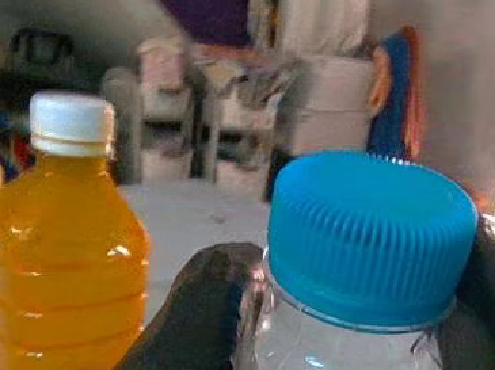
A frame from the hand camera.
The blue cap at column 372, row 233 — depth? In centimeters, please. No need to be exact.
=> 7 cm
Does the blue cap at column 372, row 233 measure wider than 5 cm across? (Y/N)
=> N
